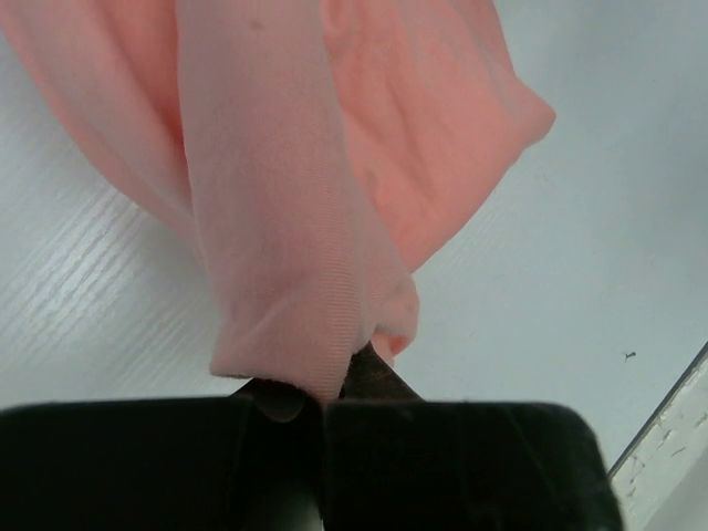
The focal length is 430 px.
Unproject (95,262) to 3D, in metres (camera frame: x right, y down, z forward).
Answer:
(-0.124, -0.004, 0.204)

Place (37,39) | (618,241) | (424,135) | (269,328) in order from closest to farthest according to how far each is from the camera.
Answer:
1. (269,328)
2. (37,39)
3. (424,135)
4. (618,241)

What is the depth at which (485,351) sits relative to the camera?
0.298 m

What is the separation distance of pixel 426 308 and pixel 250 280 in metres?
0.184

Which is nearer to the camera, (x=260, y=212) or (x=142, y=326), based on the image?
(x=260, y=212)

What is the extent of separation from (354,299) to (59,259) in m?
0.169

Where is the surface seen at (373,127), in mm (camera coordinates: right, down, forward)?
(7, -64, 192)

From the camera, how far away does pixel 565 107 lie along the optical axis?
0.280m

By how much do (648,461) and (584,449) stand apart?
46.3 cm

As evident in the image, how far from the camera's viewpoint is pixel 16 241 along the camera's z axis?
7.51 inches

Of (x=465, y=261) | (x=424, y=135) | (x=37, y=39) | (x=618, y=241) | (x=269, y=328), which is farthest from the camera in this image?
(x=618, y=241)

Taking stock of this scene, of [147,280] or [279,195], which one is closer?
[279,195]

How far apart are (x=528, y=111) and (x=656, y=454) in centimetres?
35.5

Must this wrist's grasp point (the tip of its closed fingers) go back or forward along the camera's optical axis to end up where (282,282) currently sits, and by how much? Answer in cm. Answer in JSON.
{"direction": "back", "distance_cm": 5.0}

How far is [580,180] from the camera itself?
29.7 cm

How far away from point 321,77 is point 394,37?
76 mm

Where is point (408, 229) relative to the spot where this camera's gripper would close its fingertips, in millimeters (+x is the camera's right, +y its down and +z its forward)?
(31, -37, 62)

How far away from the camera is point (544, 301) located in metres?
0.308

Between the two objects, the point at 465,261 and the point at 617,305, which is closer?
the point at 465,261

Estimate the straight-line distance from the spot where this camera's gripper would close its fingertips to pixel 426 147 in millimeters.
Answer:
98

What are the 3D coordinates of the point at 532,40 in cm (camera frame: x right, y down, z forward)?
(10.7, -14.1, 26.1)

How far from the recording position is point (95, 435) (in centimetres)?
3.2

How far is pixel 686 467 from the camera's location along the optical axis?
1.352ft

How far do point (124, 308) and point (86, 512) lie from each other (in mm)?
207

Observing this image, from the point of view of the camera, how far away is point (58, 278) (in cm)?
19.9

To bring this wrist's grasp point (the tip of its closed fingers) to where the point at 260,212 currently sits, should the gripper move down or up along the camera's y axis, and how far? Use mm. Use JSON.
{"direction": "up", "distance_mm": 31}

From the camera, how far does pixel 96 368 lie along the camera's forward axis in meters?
0.213
